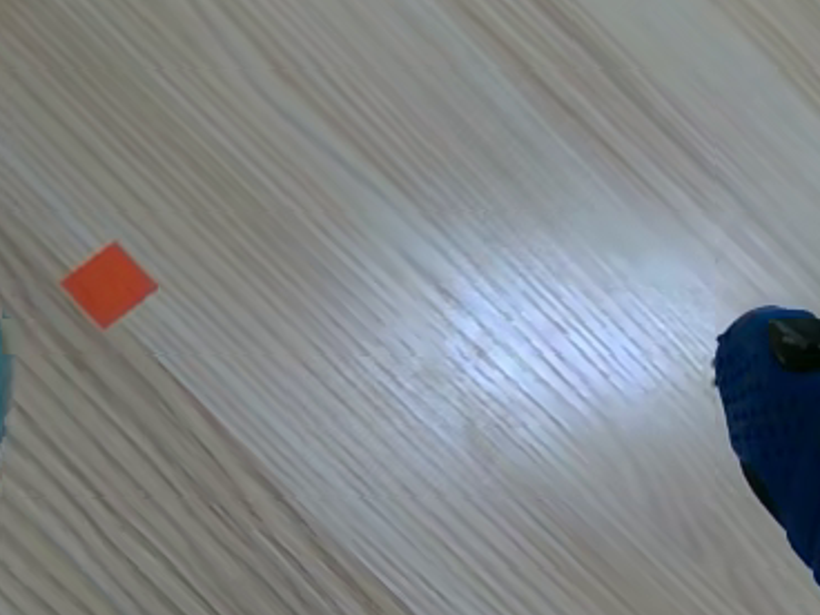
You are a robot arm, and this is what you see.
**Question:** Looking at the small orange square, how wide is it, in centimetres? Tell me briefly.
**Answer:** Probably around 1.9 centimetres.

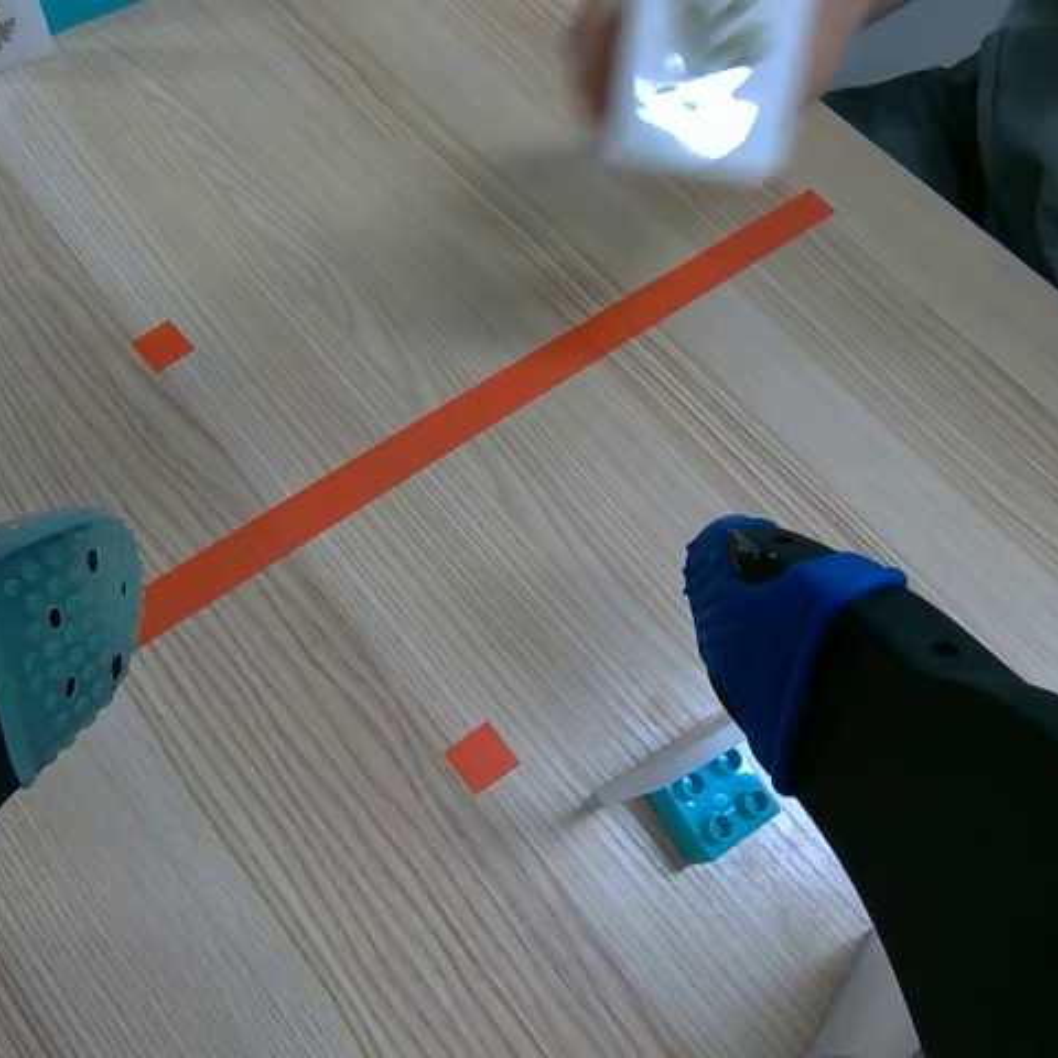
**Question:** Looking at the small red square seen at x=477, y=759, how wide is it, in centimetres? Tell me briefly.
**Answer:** Probably around 2.0 centimetres.

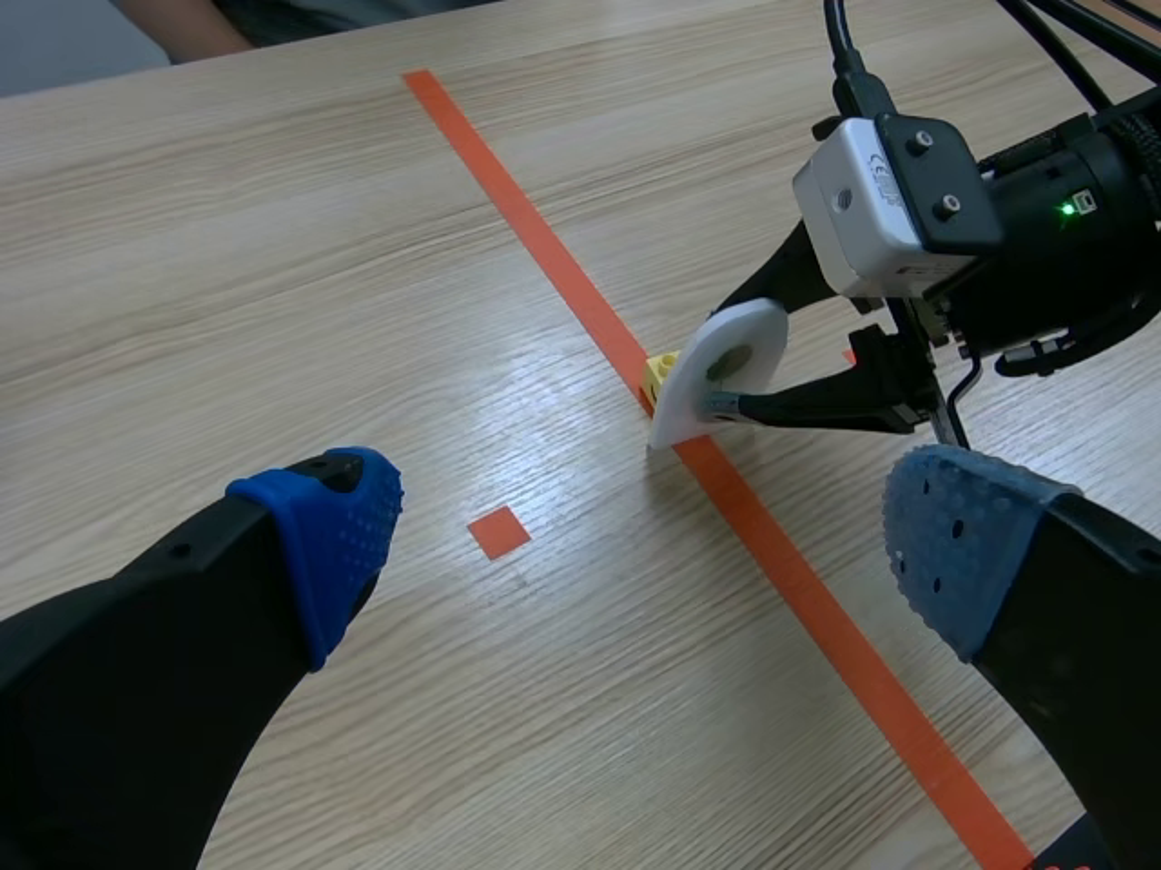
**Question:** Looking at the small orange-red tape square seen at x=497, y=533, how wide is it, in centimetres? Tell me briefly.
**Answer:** Probably around 1.9 centimetres.

